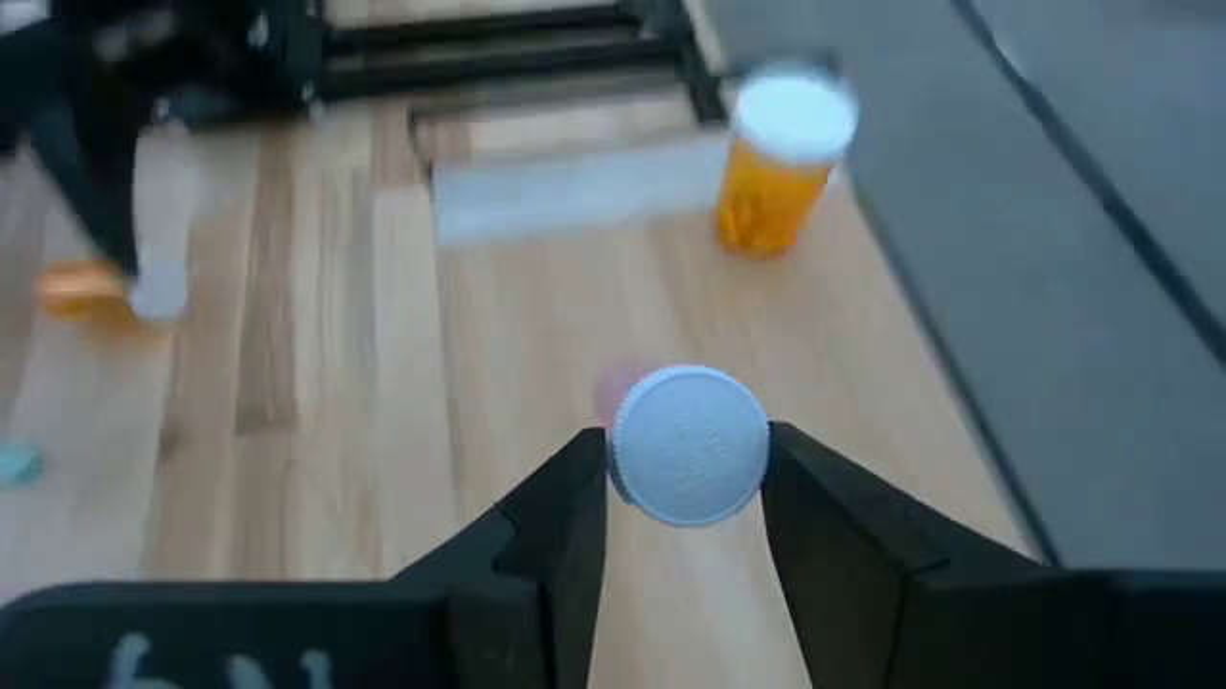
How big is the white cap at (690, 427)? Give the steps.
Real size ≈ 2.5 cm
Opposite edges: (690, 366), (690, 525)
Size in pixels = 525 − 366 = 159 px
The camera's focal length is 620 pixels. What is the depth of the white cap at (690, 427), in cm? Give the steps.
Depth = focal length × real size / size in pixels = 620 × 2.5 / 159 = 9.7 cm
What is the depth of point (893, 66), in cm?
183.6
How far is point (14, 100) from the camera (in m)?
0.192
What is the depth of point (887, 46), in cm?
187.6
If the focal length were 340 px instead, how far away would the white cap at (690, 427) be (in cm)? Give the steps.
Depth = focal length × real size / size in pixels = 340 × 2.5 / 159 = 5.3 cm
